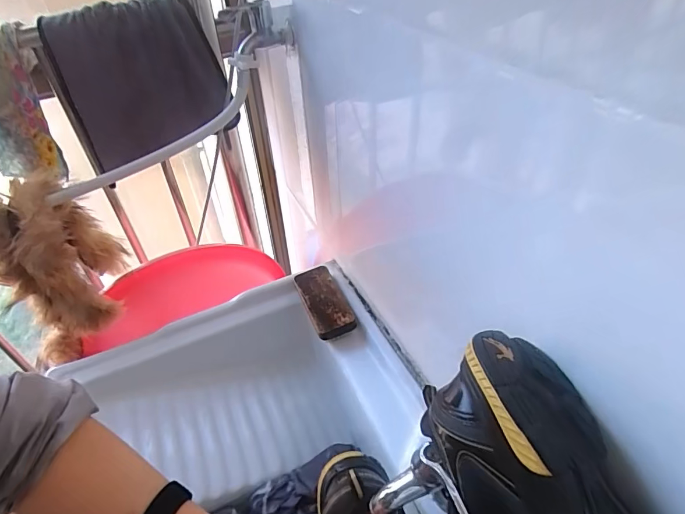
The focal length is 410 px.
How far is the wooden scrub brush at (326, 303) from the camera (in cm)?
67.3
